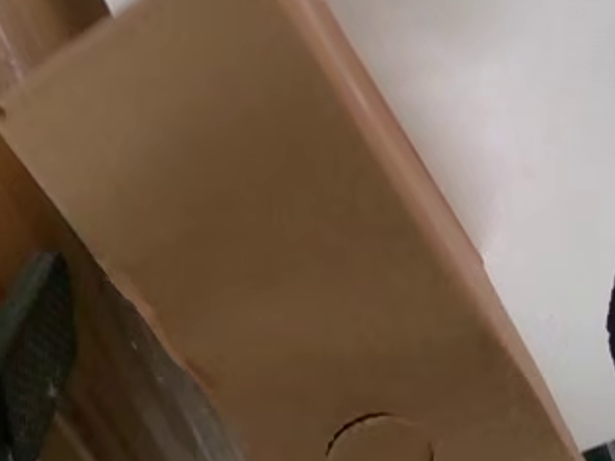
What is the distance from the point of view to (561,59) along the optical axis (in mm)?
376

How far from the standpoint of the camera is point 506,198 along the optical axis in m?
0.395

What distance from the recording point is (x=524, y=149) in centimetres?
38.8

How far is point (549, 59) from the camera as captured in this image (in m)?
0.376

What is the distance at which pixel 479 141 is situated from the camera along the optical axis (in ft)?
1.262
